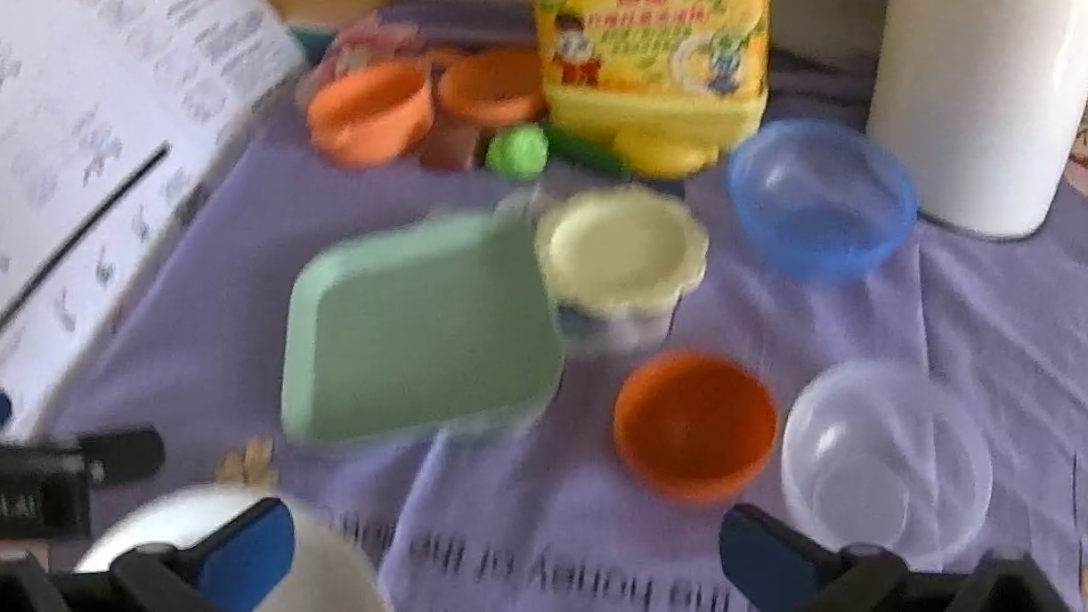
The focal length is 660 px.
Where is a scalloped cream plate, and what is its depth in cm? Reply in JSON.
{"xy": [615, 252], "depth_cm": 36.5}
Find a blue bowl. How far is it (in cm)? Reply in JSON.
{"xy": [824, 200], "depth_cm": 36.7}
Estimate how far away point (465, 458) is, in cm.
30.0
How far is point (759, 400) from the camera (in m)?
0.257
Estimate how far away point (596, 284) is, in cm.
34.9
